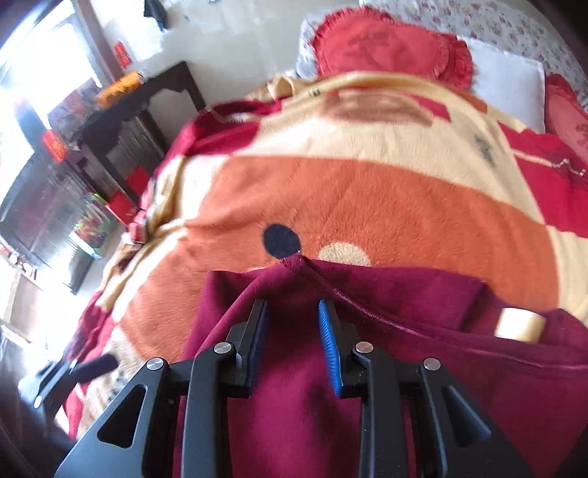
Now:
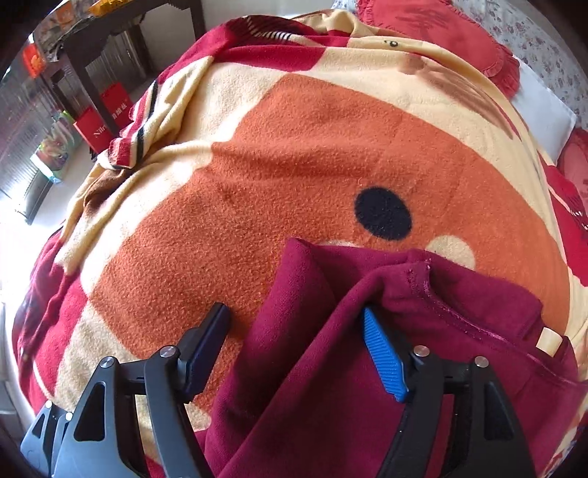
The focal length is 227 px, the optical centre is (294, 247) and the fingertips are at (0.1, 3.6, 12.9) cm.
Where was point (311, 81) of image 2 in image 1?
[241, 159]
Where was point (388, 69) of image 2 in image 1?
[308, 119]
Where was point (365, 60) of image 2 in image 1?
[290, 119]
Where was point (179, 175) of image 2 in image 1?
[169, 244]
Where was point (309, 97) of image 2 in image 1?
[237, 173]
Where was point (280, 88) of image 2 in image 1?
[222, 172]
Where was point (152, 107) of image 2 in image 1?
[153, 198]
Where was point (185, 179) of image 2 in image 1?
[172, 246]
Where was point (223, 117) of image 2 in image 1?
[192, 201]
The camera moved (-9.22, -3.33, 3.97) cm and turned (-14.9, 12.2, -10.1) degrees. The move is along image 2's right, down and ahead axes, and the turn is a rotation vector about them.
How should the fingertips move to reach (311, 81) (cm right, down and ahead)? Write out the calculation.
Same point in image 1: (241, 159)
Lens distortion: too large to triangulate
Depth by eye ≈ 14.3 cm
Right of the camera ≈ 1.3 cm
Down from the camera ≈ -13.0 cm
Offset = (right, down, depth) - fingertips = (1.3, -13.0, 14.3) - (0.1, 3.6, 12.9) = (1.2, -16.6, 1.4) cm
Between the fingers? no
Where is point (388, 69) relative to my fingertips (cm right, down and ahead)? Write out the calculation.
Same point in image 1: (308, 119)
Lens distortion: too large to triangulate
Depth by eye ≈ 15.3 cm
Right of the camera ≈ 9.0 cm
Down from the camera ≈ -17.1 cm
Offset = (right, down, depth) - fingertips = (9.0, -17.1, 15.3) - (0.1, 3.6, 12.9) = (8.9, -20.7, 2.4) cm
Between the fingers? no
